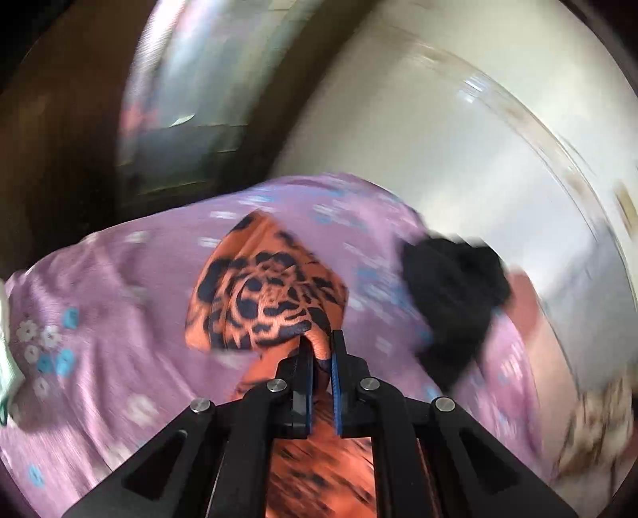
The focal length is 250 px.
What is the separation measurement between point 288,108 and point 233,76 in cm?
25.5

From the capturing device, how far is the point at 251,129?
63.3 cm

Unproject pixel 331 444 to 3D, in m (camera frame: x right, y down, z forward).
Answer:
(0.007, 0.085, 0.101)

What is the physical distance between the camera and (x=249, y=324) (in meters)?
0.120

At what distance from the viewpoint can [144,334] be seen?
16.8 centimetres

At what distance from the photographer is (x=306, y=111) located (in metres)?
0.724

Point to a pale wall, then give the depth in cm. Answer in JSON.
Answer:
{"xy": [458, 140], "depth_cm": 57.0}

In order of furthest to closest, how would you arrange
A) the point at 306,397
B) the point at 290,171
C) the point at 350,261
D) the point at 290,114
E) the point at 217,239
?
the point at 290,171 > the point at 290,114 > the point at 350,261 > the point at 217,239 > the point at 306,397

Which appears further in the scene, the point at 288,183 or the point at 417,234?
the point at 417,234

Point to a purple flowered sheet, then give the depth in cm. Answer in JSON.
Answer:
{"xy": [119, 311], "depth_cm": 16.4}

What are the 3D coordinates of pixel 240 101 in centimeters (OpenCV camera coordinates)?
(-20.9, -46.3, 51.6)

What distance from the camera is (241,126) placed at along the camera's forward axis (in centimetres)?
59.4

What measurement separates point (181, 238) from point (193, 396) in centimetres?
17.5

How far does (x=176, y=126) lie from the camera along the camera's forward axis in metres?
0.441

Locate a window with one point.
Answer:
(179,100)

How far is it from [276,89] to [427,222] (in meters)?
0.625

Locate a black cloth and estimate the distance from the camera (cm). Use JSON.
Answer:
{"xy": [454, 295], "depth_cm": 35.6}

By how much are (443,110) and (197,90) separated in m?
0.687

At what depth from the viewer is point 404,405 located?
67mm

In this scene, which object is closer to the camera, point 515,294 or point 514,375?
point 514,375

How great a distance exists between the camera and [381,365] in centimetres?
29.3
